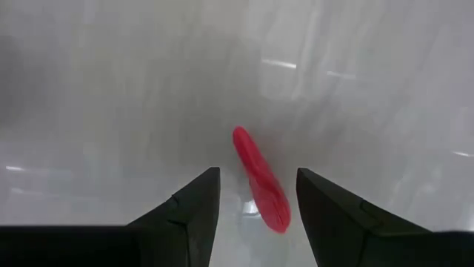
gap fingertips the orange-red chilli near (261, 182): 0.5 cm
